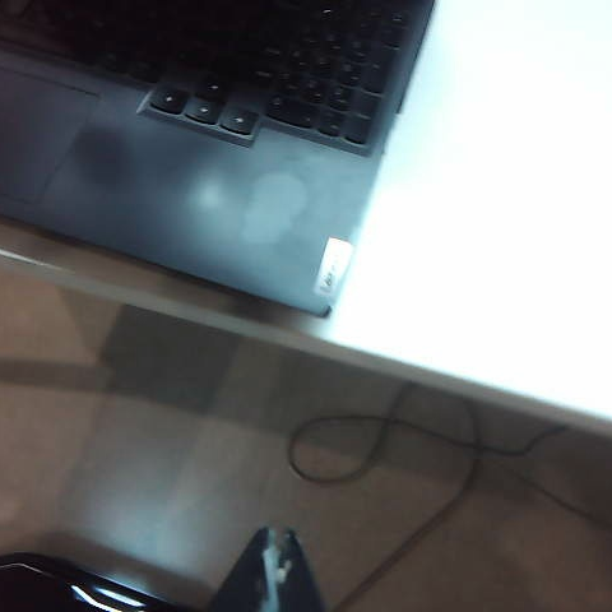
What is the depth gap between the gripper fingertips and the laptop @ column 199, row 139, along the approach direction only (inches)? 9.9 inches
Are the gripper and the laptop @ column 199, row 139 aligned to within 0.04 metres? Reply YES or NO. NO
